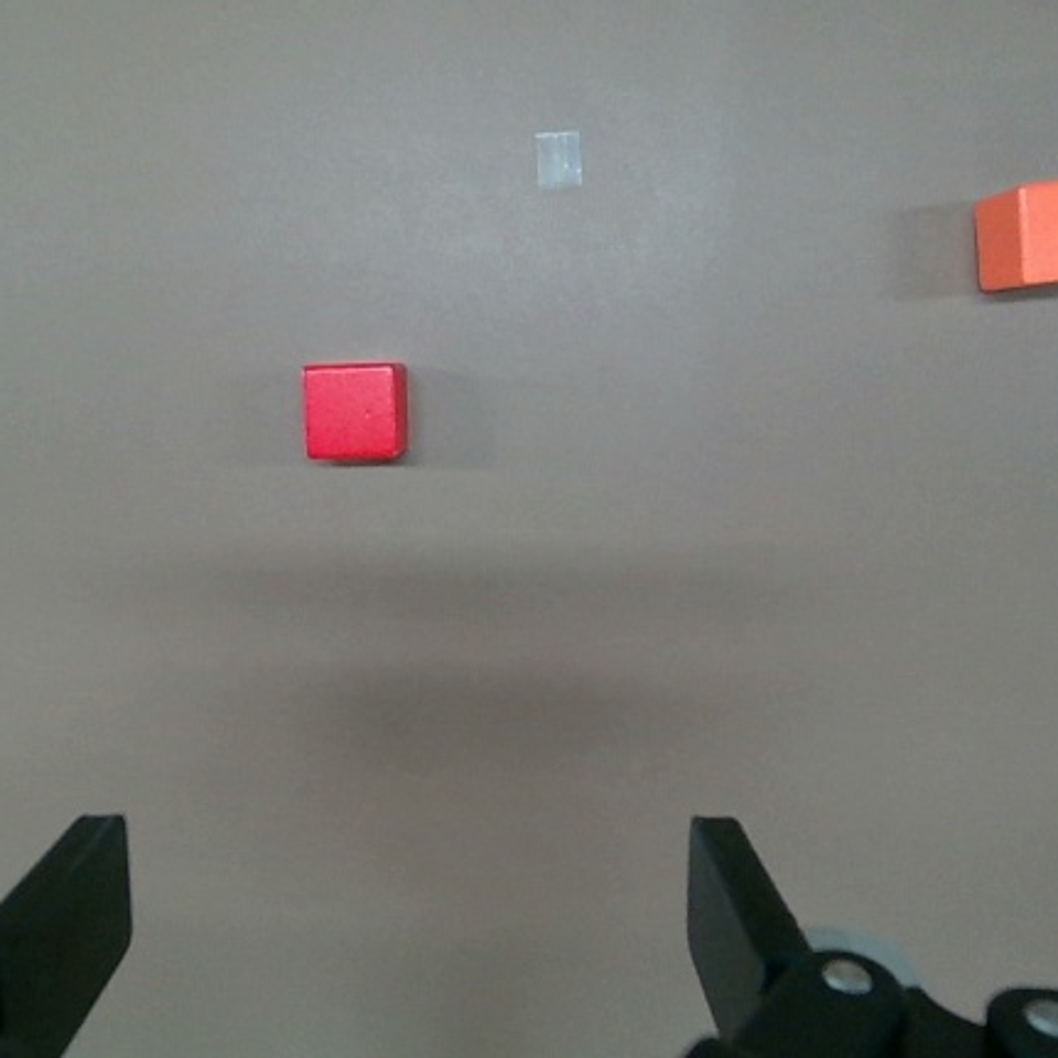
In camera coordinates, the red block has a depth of 50.8 centimetres.
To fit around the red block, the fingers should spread 5.6 centimetres.
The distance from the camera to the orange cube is 47.3 centimetres.
